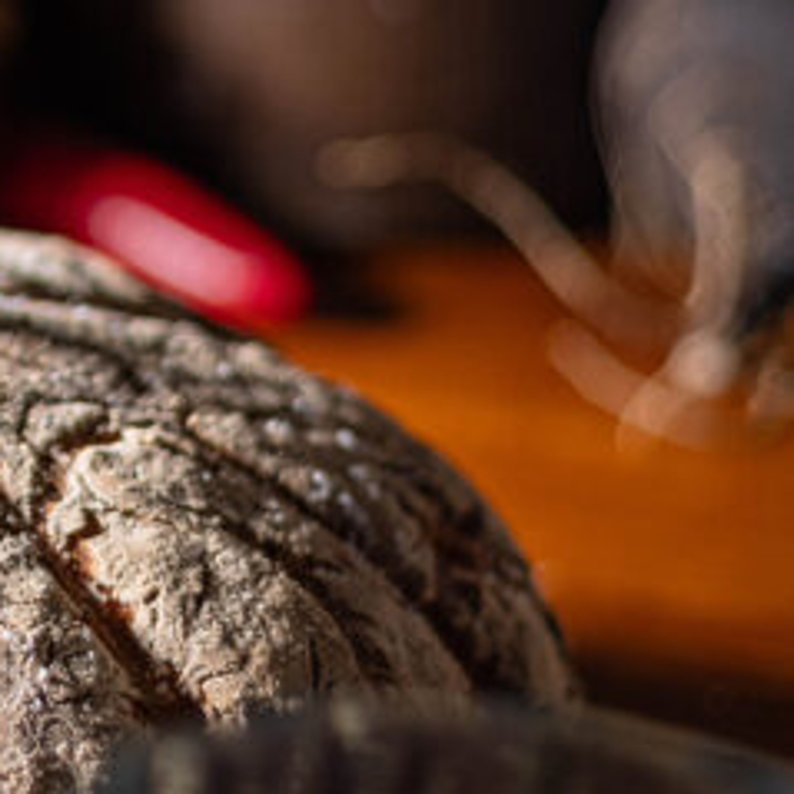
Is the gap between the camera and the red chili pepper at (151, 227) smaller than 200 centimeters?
Yes
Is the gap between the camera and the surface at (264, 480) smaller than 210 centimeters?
Yes
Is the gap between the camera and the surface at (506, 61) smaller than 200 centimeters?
Yes
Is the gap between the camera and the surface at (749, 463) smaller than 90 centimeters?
No
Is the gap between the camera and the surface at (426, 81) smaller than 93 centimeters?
No
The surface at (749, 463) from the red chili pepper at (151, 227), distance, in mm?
142 millimeters
